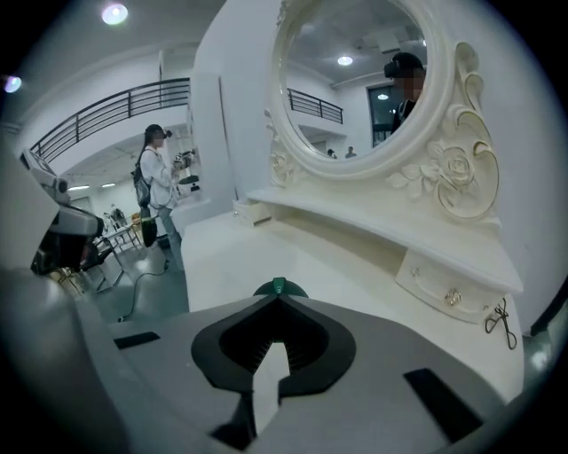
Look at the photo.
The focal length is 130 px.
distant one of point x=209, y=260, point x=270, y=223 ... point x=270, y=223
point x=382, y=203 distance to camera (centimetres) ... 25.2
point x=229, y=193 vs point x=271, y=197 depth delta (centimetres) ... 72.6
